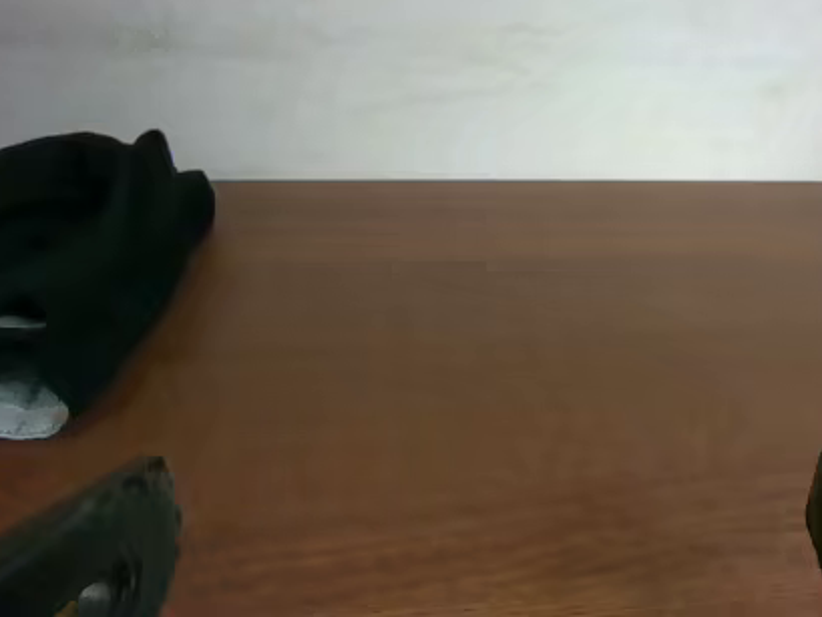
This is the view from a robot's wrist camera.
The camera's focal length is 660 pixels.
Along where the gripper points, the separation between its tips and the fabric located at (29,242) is 250 millimeters.
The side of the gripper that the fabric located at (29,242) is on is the left.
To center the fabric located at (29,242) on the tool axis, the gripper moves 256 millimeters to the left and 76 millimeters down.
